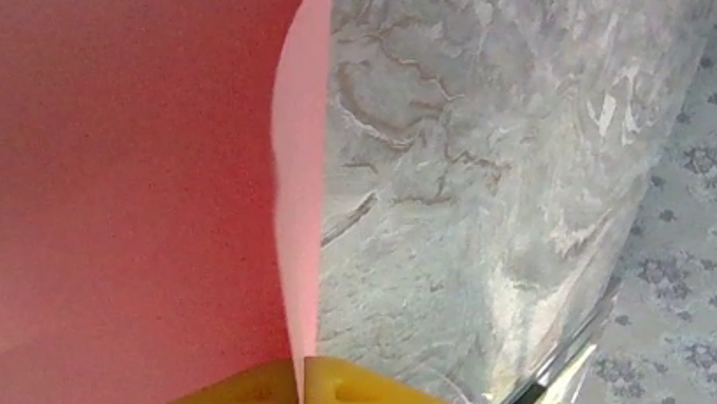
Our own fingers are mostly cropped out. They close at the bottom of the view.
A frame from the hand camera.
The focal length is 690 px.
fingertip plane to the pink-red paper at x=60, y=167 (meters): 0.02
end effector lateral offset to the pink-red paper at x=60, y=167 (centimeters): left: 4
